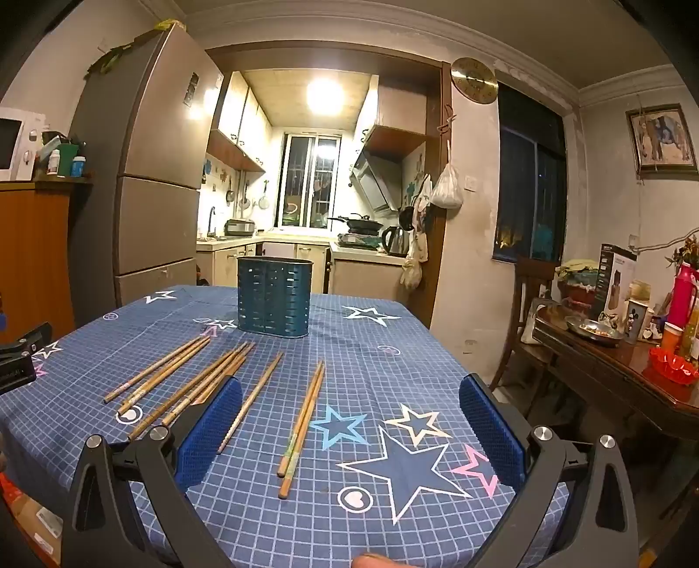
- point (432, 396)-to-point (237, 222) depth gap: 2.60m
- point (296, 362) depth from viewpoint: 0.40m
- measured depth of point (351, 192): 3.38m
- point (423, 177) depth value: 1.66m
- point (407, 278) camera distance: 1.55m
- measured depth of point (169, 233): 0.95m
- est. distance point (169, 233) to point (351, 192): 2.79m
